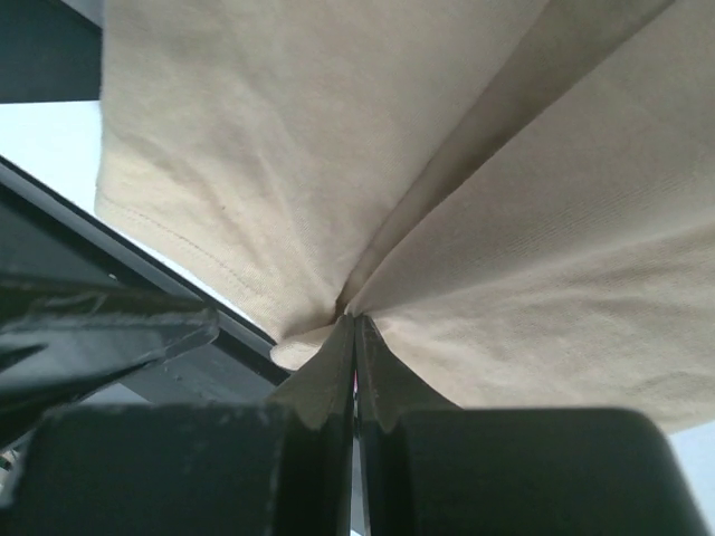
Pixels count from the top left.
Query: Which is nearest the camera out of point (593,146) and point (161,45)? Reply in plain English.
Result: The nearer to the camera, of point (593,146) and point (161,45), is point (593,146).
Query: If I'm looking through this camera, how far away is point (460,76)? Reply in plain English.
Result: The z-distance from the camera to point (460,76) is 0.103m.
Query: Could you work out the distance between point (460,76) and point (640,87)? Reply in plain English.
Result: The vector from point (460,76) to point (640,87) has a length of 0.038m.
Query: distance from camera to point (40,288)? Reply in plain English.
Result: By my estimate, point (40,288) is 0.069m from the camera.
